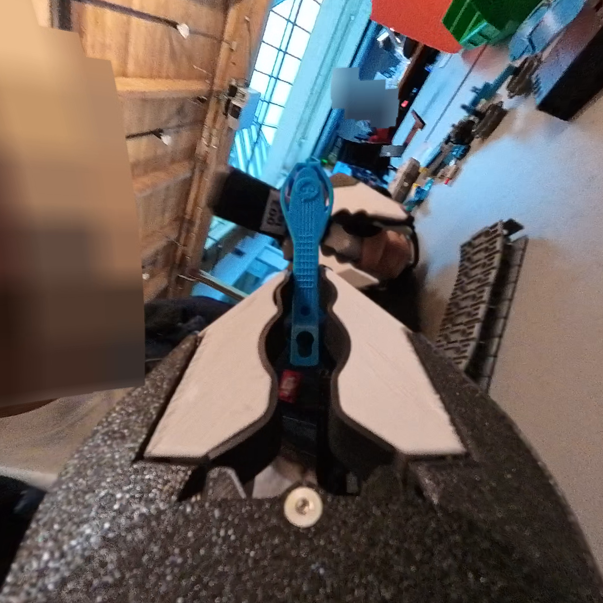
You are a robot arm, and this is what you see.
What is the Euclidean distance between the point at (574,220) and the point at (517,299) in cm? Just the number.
5.0

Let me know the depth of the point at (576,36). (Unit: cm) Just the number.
20.7

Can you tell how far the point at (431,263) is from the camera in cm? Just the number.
32.8

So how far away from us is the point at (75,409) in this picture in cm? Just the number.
32.6

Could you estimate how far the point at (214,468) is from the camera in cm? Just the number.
6.2

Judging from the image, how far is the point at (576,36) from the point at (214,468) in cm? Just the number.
32.1

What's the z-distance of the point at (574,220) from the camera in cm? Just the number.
16.7

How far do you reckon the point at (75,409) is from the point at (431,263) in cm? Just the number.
39.4

